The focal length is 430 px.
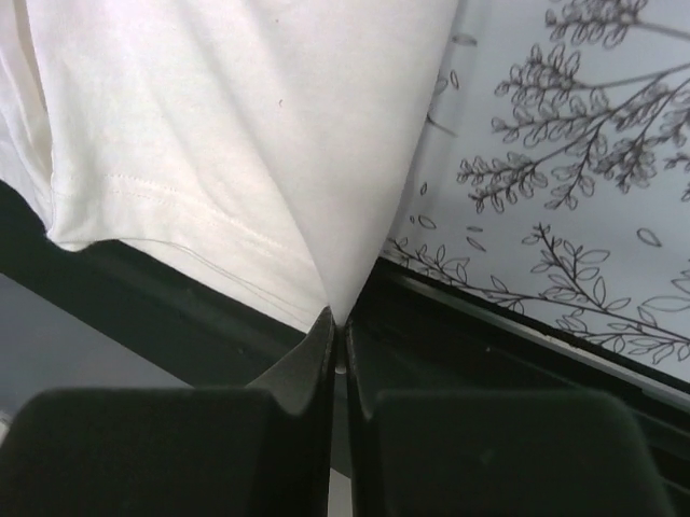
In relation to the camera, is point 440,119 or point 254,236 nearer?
point 440,119

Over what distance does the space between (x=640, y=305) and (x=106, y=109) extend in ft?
0.576

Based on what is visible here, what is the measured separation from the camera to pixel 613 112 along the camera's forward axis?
0.082m

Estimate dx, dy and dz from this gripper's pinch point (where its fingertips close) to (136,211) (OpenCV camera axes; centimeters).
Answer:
(-8.2, -4.0, 1.8)

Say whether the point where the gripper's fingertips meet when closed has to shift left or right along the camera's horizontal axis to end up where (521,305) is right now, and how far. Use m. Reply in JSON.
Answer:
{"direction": "right", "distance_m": 0.049}

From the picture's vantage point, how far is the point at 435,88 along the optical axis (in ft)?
0.313

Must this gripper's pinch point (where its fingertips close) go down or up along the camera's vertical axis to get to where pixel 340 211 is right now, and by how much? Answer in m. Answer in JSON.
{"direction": "up", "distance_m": 0.034}

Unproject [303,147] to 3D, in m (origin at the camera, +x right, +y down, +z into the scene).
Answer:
(-0.012, -0.032, 0.117)

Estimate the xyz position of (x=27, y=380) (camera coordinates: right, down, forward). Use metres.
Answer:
(-0.325, 0.120, 0.428)

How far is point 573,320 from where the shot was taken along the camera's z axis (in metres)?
0.110

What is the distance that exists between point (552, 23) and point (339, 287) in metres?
0.089

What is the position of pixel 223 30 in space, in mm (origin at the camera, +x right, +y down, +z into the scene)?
(-32, -61, 111)

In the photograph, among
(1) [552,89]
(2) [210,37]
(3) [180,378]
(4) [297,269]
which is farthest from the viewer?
(3) [180,378]

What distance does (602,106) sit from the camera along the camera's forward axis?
83 mm

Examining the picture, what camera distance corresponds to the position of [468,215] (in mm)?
108

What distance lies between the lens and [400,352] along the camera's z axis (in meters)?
0.146

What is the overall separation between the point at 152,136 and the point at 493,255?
0.391 ft

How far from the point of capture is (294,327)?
6.39 inches

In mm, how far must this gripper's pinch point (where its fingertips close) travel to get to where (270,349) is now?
49

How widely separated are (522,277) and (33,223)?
24.8 centimetres

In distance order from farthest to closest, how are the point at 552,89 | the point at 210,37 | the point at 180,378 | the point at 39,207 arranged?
the point at 180,378
the point at 39,207
the point at 210,37
the point at 552,89

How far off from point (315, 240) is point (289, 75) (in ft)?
0.157

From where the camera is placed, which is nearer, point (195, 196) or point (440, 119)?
point (440, 119)

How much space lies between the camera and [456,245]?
0.114 meters

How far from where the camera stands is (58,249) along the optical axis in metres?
0.231

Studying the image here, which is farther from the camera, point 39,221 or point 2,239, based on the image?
point 2,239

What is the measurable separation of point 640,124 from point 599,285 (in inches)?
1.52
